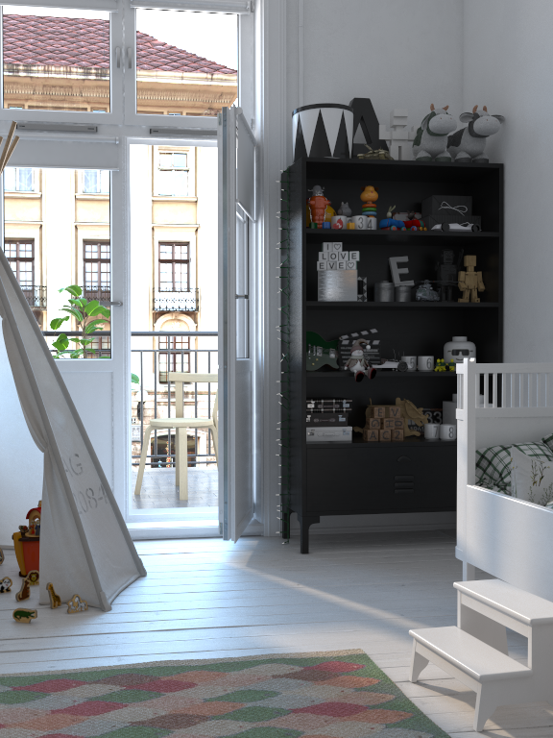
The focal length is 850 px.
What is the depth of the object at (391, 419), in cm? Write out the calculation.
Opposite edges: (355, 429), (424, 415)
Physical span ≈ 32.6 cm
Span in pixels = √((424 − 355)² + (429 − 415)²) = 70 px
Distance from the camera = focal length × physical span / span in pixels = 850 × 32.6 / 70 = 395.9 cm
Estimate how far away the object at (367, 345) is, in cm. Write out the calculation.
Opposite edges: (337, 348), (379, 348)
Physical span ≈ 19.0 cm
Span in pixels = 379 − 337 = 42 px
Distance from the camera = focal length × physical span / span in pixels = 850 × 19.0 / 42 = 384.5 cm
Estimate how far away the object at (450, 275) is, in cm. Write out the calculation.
Opposite edges: (451, 248), (443, 301)
Physical span ≈ 24.3 cm
Span in pixels = √((451 − 443)² + (301 − 248)²) = 54 px
Distance from the camera = focal length × physical span / span in pixels = 850 × 24.3 / 54 = 382.5 cm
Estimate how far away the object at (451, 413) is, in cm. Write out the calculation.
Opposite edges: (441, 426), (483, 395)
Physical span ≈ 23.6 cm
Span in pixels = √((483 − 441)² + (426 − 395)²) = 52 px
Distance from the camera = focal length × physical span / span in pixels = 850 × 23.6 / 52 = 385.8 cm
